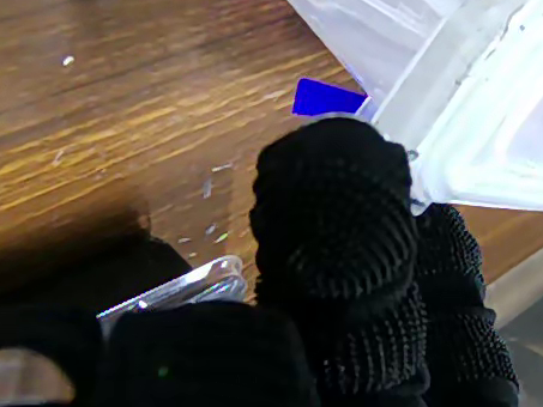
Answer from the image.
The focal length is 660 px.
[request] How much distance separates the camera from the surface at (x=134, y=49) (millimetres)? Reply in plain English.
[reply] 157 millimeters or so.
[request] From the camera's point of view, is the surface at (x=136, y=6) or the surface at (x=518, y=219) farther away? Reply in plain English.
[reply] The surface at (x=518, y=219), I'd say.
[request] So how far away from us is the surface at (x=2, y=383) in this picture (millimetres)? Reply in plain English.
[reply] It's about 57 millimeters away.
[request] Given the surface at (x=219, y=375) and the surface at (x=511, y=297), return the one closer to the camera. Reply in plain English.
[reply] The surface at (x=219, y=375) is nearer the lens.
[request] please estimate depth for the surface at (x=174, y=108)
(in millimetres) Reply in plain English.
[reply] It's roughly 179 millimeters from the lens.
